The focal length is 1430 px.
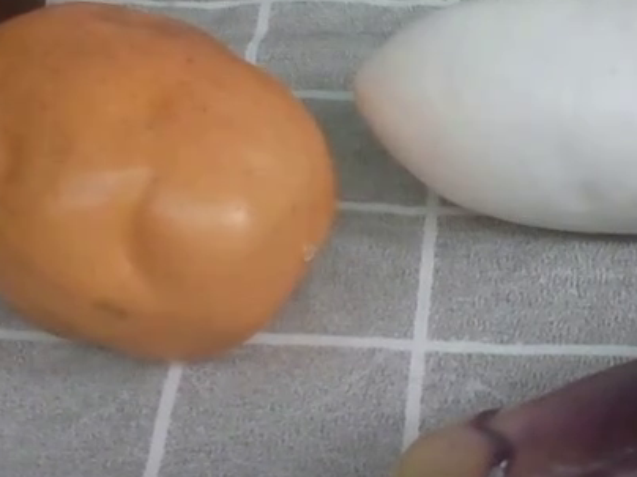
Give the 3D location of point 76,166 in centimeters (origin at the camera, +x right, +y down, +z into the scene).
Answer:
(-4.4, -1.3, 25.9)

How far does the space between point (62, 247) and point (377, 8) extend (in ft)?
0.457

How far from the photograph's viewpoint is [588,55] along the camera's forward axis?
27.3cm

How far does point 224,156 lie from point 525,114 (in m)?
0.058

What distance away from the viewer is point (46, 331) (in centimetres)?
30.1

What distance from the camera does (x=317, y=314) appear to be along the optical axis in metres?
0.297

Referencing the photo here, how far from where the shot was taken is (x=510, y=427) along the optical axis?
232 mm

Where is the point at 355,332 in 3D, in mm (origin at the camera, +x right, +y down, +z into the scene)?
(8, 19, 293)

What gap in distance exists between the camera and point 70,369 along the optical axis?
0.962ft

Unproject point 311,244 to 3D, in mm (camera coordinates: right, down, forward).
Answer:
(-1, 1, 277)

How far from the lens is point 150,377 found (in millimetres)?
290

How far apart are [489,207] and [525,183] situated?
0.015 metres

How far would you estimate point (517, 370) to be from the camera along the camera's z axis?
0.281m

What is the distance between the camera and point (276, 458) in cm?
27.2

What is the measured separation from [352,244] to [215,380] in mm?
45

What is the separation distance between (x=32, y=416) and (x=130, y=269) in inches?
1.75

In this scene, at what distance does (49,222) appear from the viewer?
10.34 inches
